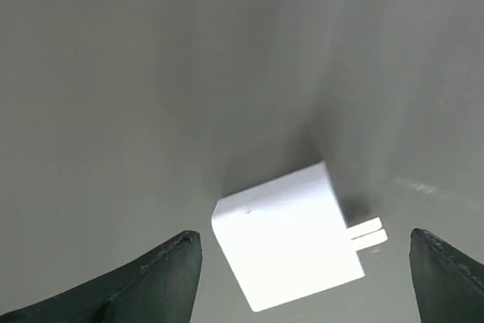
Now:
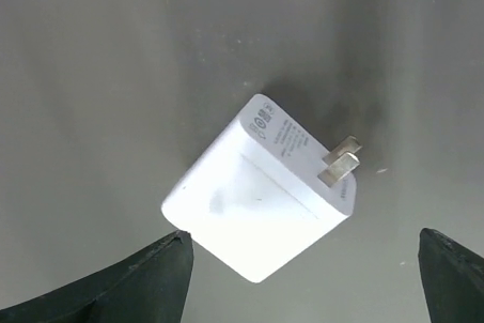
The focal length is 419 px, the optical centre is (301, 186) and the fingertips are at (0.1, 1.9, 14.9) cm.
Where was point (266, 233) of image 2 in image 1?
[293, 271]
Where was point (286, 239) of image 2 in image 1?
[307, 280]
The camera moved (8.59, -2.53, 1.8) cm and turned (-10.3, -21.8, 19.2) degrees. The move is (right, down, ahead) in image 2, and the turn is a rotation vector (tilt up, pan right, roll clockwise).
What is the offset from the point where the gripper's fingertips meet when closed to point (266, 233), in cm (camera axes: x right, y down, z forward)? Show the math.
Same point in image 1: (293, 271)
Lens distortion: small
Without the rotation = (293, 271) rotated by (10.3, 21.8, -19.2) degrees = (473, 168)
Disparity in x = 473 - 266 = 207 px
Pixels from centre = 473 - 301 = 172 px
Depth = (focal length × move right - pixels from centre × move ahead) / disparity = (419 × 8.59 - 172 × 1.8) / 207 = (3599.21 - 309.6) / 207 = 3289.61 / 207 = 15.9 cm
Right of the camera = (x - centre x) × depth / focal length = (266 - 301) × 15.9 / 419 = -1.3 cm
Down from the camera = (y - centre y) × depth / focal length = (233 - 186) × 15.9 / 419 = 1.8 cm
From the fingertips = (right, down, depth) - fingertips = (-1.3, 1.8, 15.9) - (0.1, 1.9, 14.9) = (-1.4, -0.1, 1.0) cm
Between the fingers? maybe
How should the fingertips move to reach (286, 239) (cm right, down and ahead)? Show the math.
Same point in image 1: (307, 280)
Lens distortion: small
Without the rotation = (307, 280) rotated by (10.3, 21.8, -19.2) degrees = (492, 173)
Disparity in x = 492 - 286 = 206 px
Pixels from centre = 492 - 301 = 191 px
Depth = (focal length × move right - pixels from centre × move ahead) / disparity = (419 × 8.59 - 191 × 1.8) / 206 = (3599.21 - 343.8) / 206 = 3255.41 / 206 = 15.8 cm
Right of the camera = (x - centre x) × depth / focal length = (286 - 301) × 15.8 / 419 = -0.6 cm
Down from the camera = (y - centre y) × depth / focal length = (239 - 186) × 15.8 / 419 = 2.0 cm
From the fingertips = (right, down, depth) - fingertips = (-0.6, 2.0, 15.8) - (0.1, 1.9, 14.9) = (-0.7, 0.1, 0.9) cm
Between the fingers? maybe
